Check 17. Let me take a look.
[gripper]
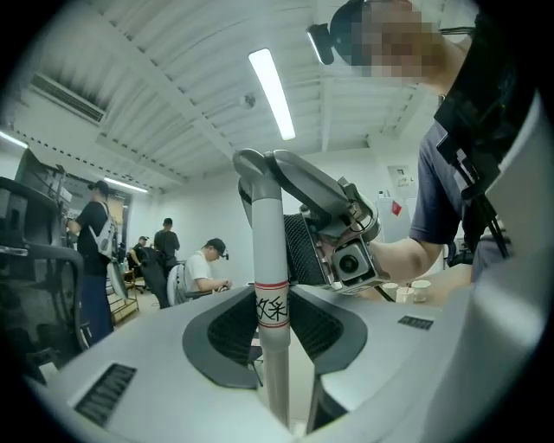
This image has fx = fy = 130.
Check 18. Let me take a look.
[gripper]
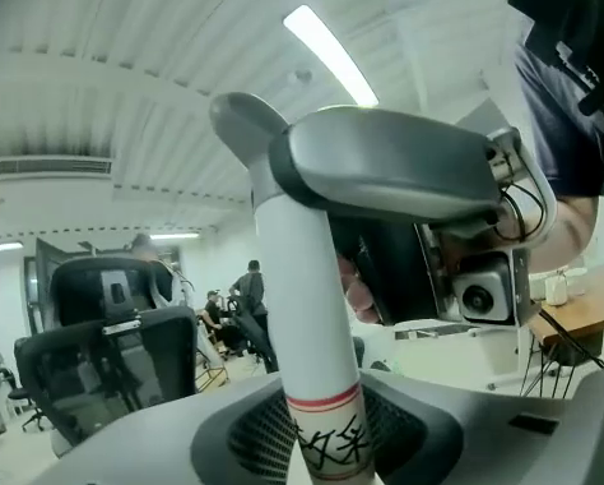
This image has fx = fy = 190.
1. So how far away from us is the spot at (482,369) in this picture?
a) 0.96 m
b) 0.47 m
a) 0.96 m
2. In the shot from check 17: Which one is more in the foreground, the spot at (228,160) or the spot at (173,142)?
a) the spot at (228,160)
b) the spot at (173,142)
b) the spot at (173,142)
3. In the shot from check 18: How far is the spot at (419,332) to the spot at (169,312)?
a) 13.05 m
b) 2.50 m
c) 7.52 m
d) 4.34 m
b) 2.50 m
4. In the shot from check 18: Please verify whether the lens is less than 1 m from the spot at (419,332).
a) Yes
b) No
b) No
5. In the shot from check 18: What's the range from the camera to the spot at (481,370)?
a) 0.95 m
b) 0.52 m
a) 0.95 m
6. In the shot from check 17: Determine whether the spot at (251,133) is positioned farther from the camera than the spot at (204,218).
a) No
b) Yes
a) No
